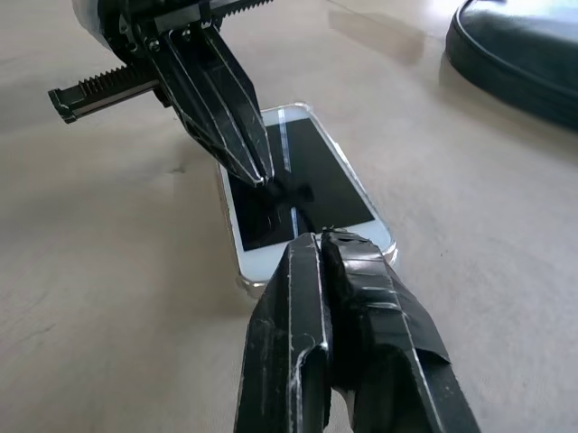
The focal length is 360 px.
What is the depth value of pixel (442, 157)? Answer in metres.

0.177 metres

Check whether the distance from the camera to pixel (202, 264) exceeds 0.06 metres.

Yep

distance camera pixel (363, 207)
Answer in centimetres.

15.1 centimetres

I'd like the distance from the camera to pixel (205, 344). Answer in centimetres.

11.9 centimetres

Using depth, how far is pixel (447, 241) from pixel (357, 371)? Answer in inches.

3.8 inches

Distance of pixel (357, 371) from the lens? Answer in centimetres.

6.3 centimetres

